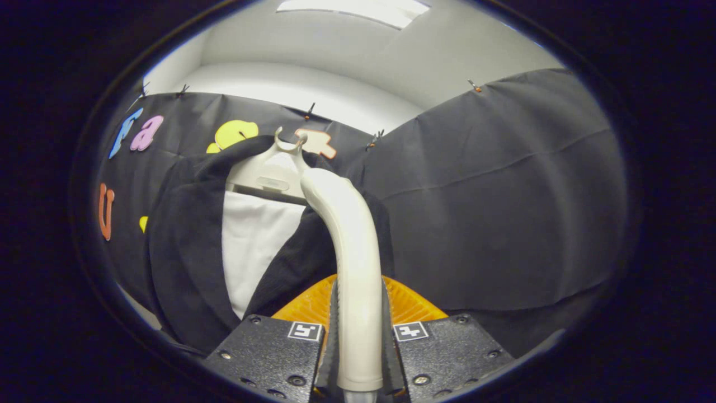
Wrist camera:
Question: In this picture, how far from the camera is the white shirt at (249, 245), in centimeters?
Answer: 17.7 cm.

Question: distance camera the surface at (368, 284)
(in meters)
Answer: 0.103 m.

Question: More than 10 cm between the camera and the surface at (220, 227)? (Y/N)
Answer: Y.

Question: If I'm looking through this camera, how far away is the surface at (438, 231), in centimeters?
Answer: 42.3 cm.

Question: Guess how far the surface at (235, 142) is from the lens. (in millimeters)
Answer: 528 mm.

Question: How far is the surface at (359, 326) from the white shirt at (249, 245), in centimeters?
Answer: 16.2 cm.

